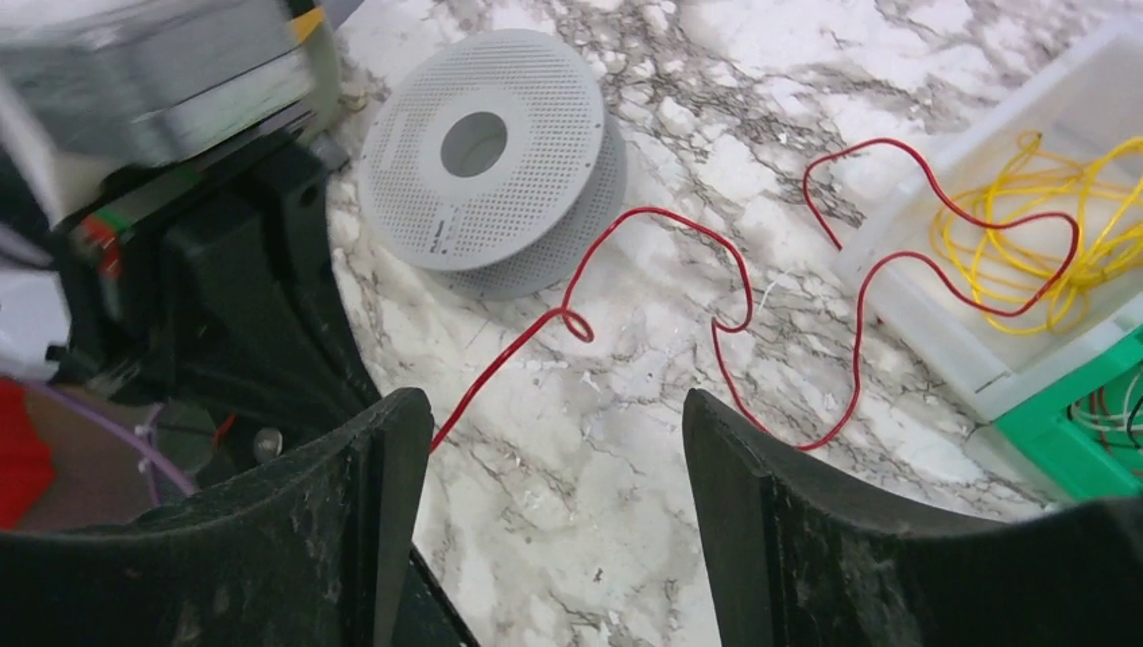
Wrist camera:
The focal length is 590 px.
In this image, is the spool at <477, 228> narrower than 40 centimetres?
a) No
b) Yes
b
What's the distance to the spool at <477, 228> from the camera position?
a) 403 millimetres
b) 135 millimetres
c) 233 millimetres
a
